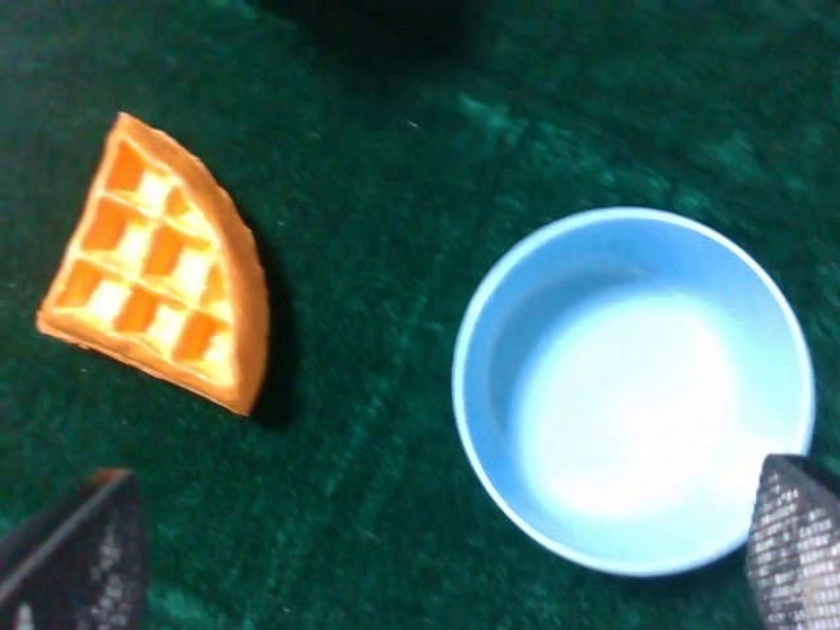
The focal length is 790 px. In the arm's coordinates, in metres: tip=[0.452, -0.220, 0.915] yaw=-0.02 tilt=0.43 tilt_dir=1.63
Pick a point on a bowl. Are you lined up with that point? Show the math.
Bowl: at (463, 381)
Where the gripper would land: (445, 418)
Gap right in the image ≈ 0.006 m
Gap up in the image ≈ 0.016 m
Image right, in the arm's axes = (cos(yaw), sin(yaw)) = (cos(-0.02), sin(-0.02)) = (1.000, -0.020)
Image up, in the arm's axes = (-sin(yaw), cos(yaw)) = (0.020, 1.000)
Move = gap right × image right + gap up × image up = 0.006 × (1.000, -0.020) + 0.016 × (0.020, 1.000) = (0.006, 0.016) m
Target = tip + move = (0.452, -0.220) + (0.006, 0.016) = (0.458, -0.204) m
Length of the move = √(0.006² + 0.016²) = 0.017 m
Lined up (within 0.02 m)? 0.017 < 0.02, so yes
